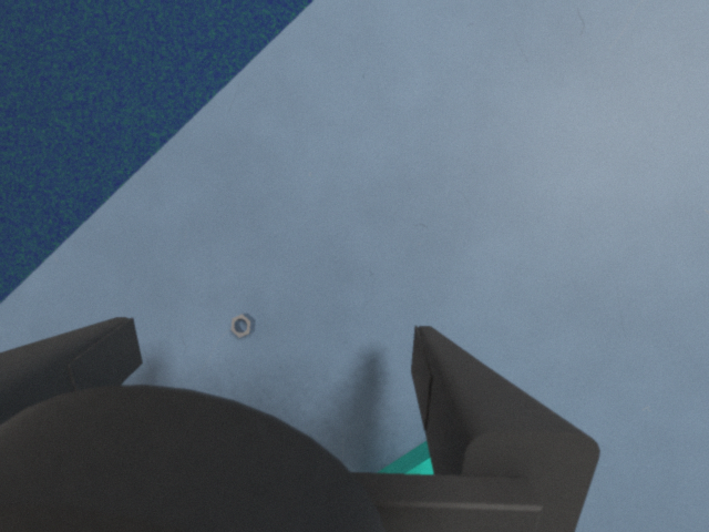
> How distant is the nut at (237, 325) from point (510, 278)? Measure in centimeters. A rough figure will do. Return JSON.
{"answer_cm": 12}
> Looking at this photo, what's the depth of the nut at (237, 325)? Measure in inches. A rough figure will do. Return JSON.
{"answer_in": 6}
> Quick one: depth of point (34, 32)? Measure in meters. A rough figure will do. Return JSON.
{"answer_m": 1.39}
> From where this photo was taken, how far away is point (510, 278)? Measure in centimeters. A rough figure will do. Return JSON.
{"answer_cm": 14}
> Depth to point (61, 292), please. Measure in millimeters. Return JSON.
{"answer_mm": 189}
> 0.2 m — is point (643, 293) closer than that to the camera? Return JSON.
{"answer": true}
